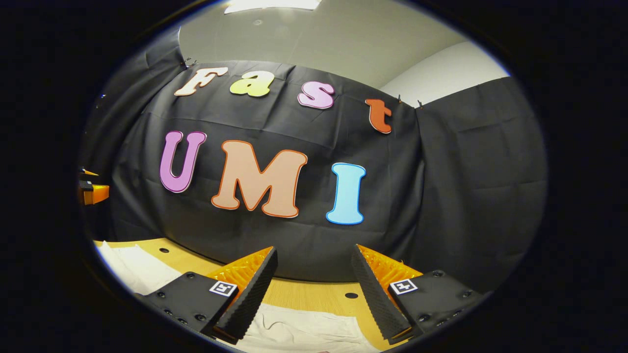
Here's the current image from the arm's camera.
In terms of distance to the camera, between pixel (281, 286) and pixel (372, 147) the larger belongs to pixel (372, 147).
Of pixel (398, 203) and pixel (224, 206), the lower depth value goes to pixel (224, 206).
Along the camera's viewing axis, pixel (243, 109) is 24 inches out.
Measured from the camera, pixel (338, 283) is 23 inches away.
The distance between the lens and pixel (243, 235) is 21 inches.
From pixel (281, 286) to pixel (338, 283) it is 11 inches.
